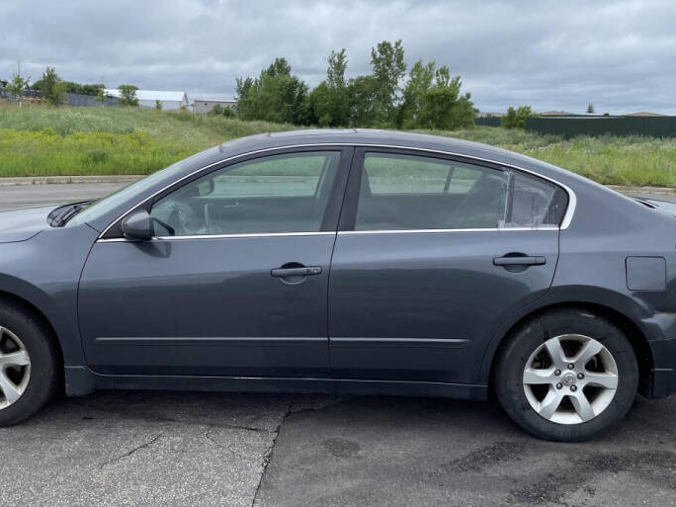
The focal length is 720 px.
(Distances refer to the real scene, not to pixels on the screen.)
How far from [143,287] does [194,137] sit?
118 ft

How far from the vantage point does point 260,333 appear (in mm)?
3522

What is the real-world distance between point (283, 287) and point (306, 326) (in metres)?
0.23

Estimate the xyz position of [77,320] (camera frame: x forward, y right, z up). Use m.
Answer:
(3.50, -1.28, -0.33)

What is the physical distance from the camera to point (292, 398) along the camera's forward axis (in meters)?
4.21

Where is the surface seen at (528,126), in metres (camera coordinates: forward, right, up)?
(53.17, 13.74, 9.25)

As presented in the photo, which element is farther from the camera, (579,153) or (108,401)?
(579,153)

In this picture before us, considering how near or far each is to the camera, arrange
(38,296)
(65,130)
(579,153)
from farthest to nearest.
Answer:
(65,130), (579,153), (38,296)

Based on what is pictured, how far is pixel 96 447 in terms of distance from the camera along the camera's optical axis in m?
3.47

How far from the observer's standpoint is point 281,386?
144 inches

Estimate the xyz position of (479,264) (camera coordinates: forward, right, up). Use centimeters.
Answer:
(353, 68, -5)

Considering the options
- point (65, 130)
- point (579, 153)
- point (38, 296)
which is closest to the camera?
point (38, 296)

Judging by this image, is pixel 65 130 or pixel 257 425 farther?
pixel 65 130

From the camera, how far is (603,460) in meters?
3.57

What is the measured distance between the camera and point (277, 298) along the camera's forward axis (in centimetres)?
349

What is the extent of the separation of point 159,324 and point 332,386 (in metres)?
0.91

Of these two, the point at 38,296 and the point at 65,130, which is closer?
the point at 38,296

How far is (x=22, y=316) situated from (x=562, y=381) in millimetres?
2683

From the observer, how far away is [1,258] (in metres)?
3.49

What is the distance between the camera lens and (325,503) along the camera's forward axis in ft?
9.98

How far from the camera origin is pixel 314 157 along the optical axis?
12.5 ft

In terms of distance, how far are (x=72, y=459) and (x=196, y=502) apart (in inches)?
28.9

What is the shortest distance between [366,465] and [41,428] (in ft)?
5.48
